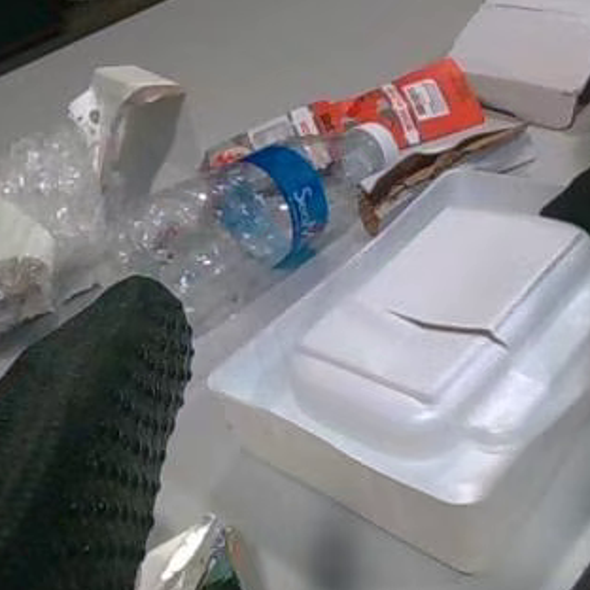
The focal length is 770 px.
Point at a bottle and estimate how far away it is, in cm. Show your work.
Location: (229, 229)
Edge pixels: (233, 165), (303, 261)
Apparent span = √((303 − 233)² + (261 − 165)²) = 119 px
Physical span ≈ 5.3 cm
Depth = focal length × physical span ÷ apparent span = 770 × 5.3 ÷ 119 = 34.3 cm
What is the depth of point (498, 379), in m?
0.226
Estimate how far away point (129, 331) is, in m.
0.080
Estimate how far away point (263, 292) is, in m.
0.343
